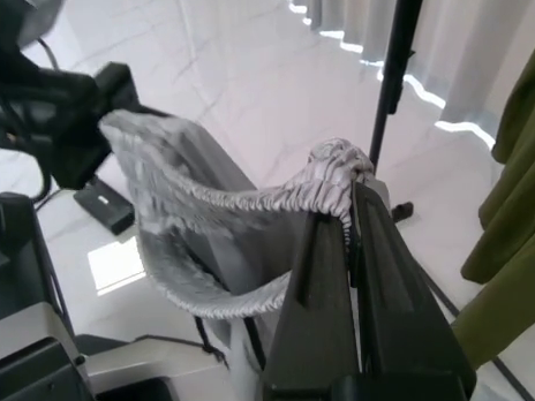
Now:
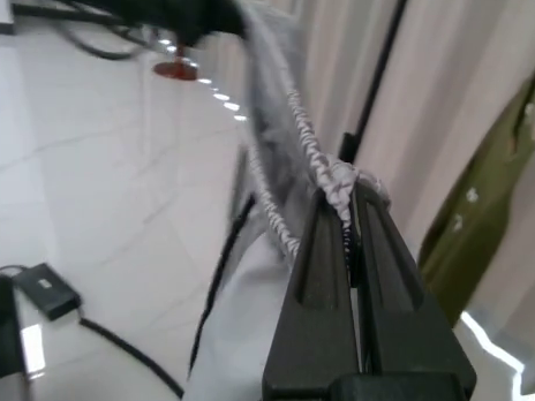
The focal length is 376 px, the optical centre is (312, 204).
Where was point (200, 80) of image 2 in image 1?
out of view
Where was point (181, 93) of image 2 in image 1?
out of view
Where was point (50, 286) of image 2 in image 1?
[107, 201]
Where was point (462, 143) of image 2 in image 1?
out of view
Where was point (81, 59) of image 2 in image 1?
out of view
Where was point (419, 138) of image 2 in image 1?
out of view
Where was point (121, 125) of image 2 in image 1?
[156, 22]
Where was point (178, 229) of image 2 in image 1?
[227, 129]
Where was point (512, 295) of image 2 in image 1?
out of view
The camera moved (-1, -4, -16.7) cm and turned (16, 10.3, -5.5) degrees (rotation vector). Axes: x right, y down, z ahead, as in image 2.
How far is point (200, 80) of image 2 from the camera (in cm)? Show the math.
Same point in image 1: out of view, so can't triangulate
Estimated depth ≈ 310.3 cm
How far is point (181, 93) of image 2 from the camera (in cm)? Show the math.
Same point in image 1: out of view, so can't triangulate
Estimated depth ≈ 278.9 cm
